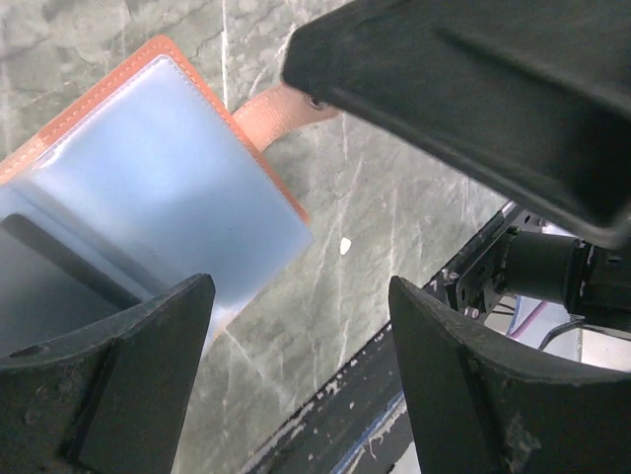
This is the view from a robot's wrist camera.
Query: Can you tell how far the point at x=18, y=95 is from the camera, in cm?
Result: 12.0
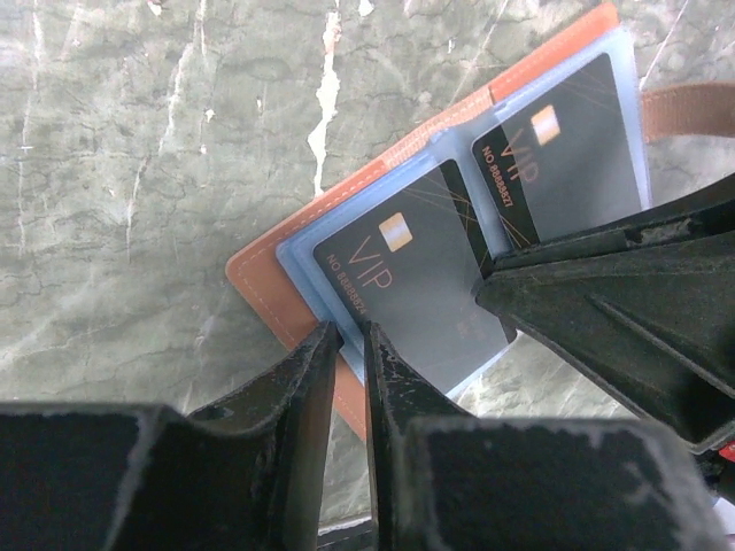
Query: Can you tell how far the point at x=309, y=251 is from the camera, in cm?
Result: 13.7
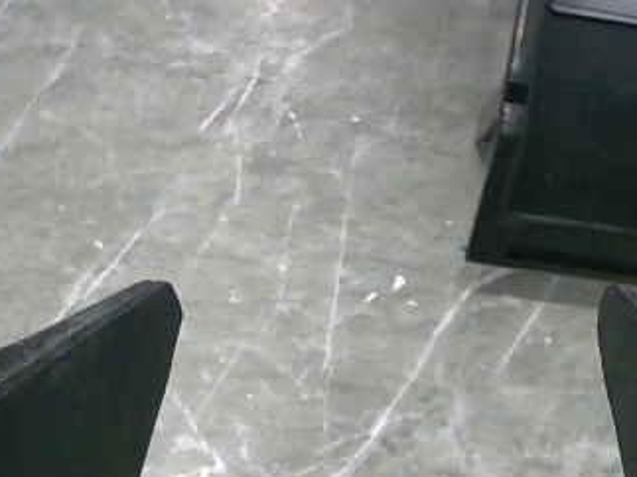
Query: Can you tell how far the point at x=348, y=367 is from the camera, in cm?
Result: 32.7
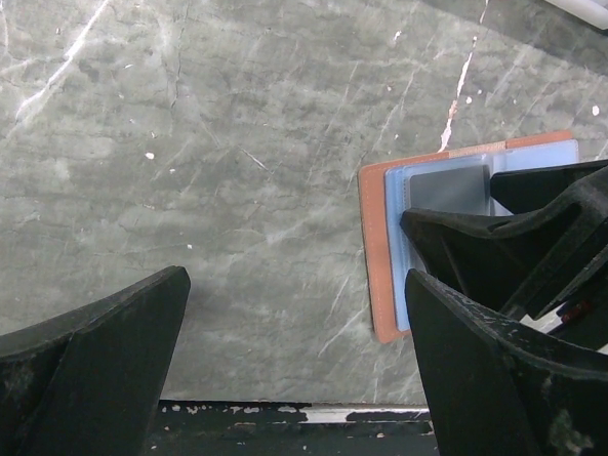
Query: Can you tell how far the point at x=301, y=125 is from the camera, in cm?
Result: 19.6
